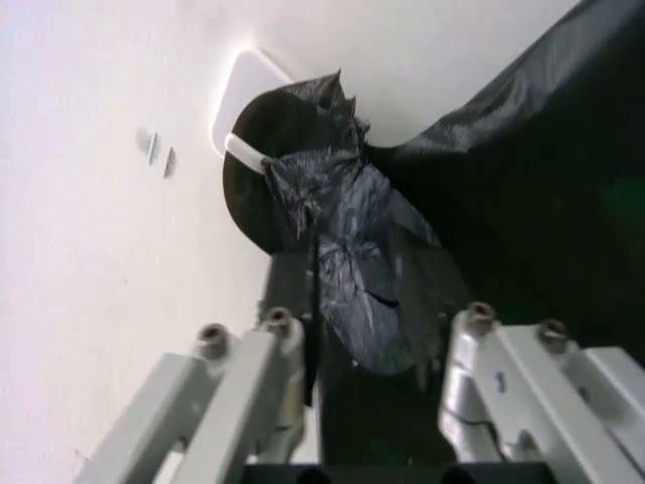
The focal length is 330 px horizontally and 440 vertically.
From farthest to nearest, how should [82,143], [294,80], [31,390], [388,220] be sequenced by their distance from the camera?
[31,390], [82,143], [294,80], [388,220]

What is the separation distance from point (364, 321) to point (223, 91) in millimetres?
121

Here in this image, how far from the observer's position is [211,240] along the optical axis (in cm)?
20.8

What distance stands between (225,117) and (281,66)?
0.128 feet

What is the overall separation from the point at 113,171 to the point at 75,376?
0.528 feet

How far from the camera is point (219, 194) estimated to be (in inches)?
7.75

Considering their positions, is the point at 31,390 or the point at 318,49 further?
the point at 31,390

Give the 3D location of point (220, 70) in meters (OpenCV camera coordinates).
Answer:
(-0.053, -0.070, 0.176)

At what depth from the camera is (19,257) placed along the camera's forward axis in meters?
0.260

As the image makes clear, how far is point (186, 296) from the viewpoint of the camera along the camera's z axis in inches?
8.88

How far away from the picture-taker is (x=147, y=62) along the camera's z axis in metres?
0.186

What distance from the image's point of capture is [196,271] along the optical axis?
21.8 cm

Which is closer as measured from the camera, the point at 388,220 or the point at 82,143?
the point at 388,220

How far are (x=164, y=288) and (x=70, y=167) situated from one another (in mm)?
89

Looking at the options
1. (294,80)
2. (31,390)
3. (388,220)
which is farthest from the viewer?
(31,390)

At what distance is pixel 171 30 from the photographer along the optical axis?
6.97 inches

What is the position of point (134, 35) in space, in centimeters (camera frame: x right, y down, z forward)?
(-10.4, -8.8, 18.4)

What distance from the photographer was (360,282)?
130 mm

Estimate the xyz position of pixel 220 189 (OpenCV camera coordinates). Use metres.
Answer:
(-0.059, -0.025, 0.196)

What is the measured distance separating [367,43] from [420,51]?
0.024 meters

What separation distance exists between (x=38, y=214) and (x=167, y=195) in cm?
11.8

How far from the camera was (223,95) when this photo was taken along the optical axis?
0.177m
